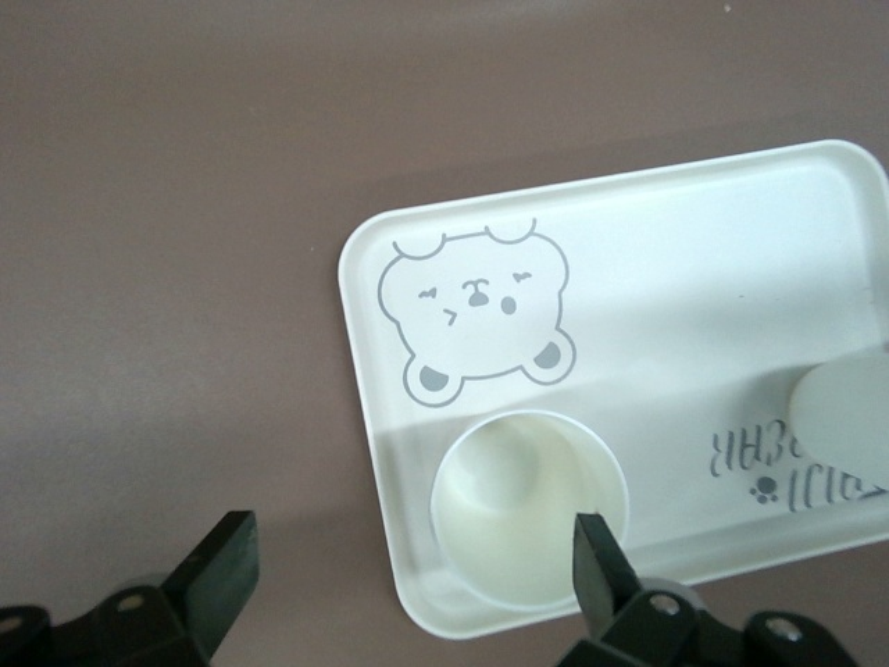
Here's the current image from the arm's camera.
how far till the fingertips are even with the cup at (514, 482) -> Approximately 11.8 cm
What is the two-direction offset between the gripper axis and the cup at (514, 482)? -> Right by 4.5 cm, down by 2.4 cm
